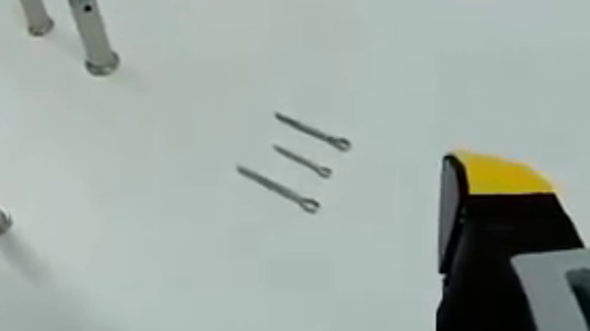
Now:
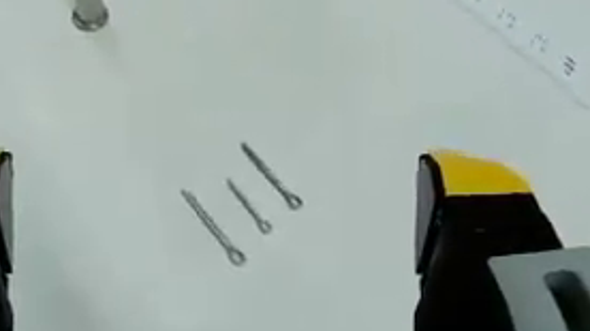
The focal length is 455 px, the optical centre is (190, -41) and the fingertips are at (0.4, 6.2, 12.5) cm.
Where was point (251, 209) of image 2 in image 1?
[305, 162]
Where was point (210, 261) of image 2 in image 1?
[283, 215]
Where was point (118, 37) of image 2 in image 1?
[134, 70]
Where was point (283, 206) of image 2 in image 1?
[333, 151]
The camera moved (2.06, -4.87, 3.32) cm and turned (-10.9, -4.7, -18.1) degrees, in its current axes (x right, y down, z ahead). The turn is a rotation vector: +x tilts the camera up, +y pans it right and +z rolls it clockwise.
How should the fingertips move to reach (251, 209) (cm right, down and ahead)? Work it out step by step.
In image 1: (305, 162)
Lens distortion: too large to triangulate
Depth ≈ 22.3 cm
Right of the camera ≈ 3.4 cm
Down from the camera ≈ 13.9 cm
Offset = (right, down, depth) − fingertips = (3.4, 13.9, 22.3) − (0.4, 6.2, 12.5) = (3.0, 7.7, 9.8) cm
Between the fingers? no
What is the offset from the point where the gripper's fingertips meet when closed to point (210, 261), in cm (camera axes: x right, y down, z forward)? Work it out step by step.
In image 1: (283, 215)
Lens distortion: too large to triangulate
Depth ≈ 19.9 cm
Right of the camera ≈ 1.0 cm
Down from the camera ≈ 15.8 cm
Offset = (right, down, depth) − fingertips = (1.0, 15.8, 19.9) − (0.4, 6.2, 12.5) = (0.6, 9.6, 7.4) cm
Between the fingers? no
